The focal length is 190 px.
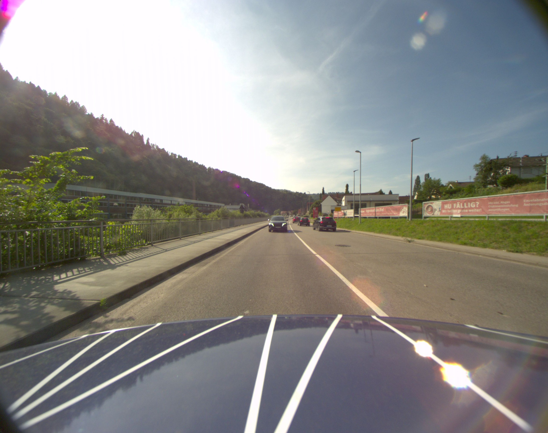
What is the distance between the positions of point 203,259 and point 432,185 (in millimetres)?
92442

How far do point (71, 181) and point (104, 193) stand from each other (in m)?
71.6

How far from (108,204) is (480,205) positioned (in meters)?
78.6

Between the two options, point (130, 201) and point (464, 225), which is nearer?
point (464, 225)

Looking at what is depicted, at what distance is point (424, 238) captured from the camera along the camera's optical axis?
869cm

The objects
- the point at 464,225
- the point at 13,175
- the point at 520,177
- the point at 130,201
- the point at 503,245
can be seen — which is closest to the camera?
the point at 13,175

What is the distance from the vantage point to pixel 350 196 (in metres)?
52.0

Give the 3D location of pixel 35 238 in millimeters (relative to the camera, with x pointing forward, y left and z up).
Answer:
(5088, 6326, -515)

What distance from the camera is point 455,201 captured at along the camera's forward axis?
11286 mm

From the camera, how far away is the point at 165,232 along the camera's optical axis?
9.75 m

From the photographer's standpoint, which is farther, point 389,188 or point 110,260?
point 389,188

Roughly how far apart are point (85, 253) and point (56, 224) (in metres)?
1.27

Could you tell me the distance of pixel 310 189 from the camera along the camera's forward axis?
167ft

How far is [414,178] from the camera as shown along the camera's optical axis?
46.3ft

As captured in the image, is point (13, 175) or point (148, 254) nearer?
point (13, 175)

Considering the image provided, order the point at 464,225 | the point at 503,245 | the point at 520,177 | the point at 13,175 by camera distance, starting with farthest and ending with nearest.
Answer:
the point at 520,177 > the point at 464,225 > the point at 503,245 > the point at 13,175

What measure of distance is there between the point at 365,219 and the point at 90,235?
62.6 feet

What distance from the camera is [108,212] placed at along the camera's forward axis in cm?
5861

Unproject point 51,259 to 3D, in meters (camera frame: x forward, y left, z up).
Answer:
(5.06, 5.87, -1.07)

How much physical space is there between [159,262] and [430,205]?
15963mm

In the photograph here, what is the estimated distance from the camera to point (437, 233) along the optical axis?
379 inches

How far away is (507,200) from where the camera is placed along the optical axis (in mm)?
8820

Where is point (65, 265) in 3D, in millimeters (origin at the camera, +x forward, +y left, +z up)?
(5445, 5945, -1316)
